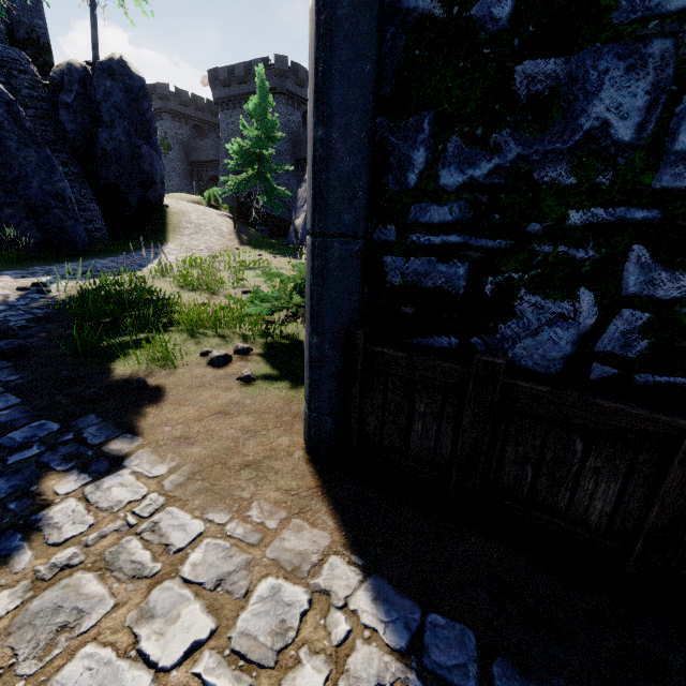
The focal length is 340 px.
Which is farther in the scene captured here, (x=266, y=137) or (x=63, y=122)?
(x=266, y=137)

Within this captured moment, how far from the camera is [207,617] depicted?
170 cm

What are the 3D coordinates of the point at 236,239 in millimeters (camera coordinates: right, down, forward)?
(-6136, -5951, 19734)

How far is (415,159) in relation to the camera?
2.07 m

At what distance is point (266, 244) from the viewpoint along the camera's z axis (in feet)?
70.4

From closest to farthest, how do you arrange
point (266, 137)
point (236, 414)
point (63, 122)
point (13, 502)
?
point (13, 502)
point (236, 414)
point (63, 122)
point (266, 137)

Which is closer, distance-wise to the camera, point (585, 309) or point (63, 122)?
point (585, 309)

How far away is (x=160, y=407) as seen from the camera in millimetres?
3498

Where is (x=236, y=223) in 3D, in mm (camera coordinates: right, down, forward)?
(-7273, -8150, 23391)

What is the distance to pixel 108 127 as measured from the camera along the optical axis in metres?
16.6

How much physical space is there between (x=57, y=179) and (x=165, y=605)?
56.0 feet

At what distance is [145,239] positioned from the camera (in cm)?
1872

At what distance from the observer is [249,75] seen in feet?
123

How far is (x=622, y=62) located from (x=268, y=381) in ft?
12.6

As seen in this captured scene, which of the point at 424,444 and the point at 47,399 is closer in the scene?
the point at 424,444

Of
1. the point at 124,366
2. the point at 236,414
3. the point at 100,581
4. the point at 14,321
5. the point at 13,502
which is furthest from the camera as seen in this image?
the point at 14,321

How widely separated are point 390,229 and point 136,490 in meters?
2.55

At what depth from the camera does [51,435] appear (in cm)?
299

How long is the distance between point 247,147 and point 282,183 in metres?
14.3

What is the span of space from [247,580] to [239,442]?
1285 millimetres

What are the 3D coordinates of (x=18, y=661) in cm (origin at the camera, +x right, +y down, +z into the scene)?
(-142, 139, 150)

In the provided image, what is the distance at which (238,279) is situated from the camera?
986 centimetres

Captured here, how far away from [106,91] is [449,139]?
69.0ft
